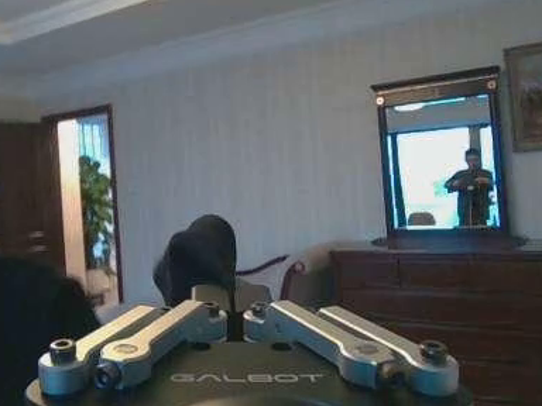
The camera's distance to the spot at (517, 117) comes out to 3.33 meters.
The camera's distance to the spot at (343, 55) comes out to 3.75 meters.
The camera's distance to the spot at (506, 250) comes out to 3.01 meters.
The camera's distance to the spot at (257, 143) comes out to 4.10 meters.
